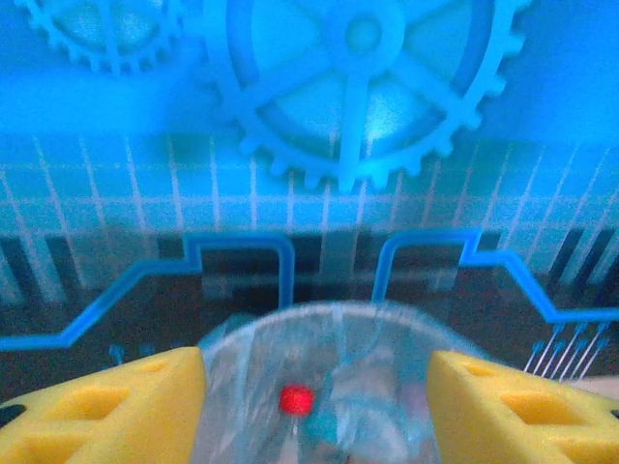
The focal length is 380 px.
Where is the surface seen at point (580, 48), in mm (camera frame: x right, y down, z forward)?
(247, -166, 339)

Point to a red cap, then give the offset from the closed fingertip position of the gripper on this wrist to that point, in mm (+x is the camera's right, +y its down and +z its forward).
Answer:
(297,398), offset (-12, 114, 239)

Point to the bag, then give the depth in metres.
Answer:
(319,338), 0.337 metres

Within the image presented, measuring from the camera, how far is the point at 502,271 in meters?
0.47

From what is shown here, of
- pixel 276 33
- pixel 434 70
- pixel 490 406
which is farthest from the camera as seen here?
pixel 434 70

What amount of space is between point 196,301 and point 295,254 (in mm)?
130

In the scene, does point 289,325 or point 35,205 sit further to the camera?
point 35,205

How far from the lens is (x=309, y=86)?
0.33 m

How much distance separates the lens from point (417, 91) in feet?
1.13

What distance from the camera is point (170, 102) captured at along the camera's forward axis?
32.4cm

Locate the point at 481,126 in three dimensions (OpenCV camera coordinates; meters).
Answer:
(0.169, -0.104, 0.369)

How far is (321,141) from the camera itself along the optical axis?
1.176 feet

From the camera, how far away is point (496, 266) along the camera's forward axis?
46.8 centimetres

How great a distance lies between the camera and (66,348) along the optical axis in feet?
1.49

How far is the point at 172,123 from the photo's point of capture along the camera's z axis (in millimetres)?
332

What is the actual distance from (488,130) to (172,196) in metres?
0.32

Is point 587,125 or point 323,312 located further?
point 587,125

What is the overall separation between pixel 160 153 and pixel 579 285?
54.7 cm

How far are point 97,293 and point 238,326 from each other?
21.5 cm
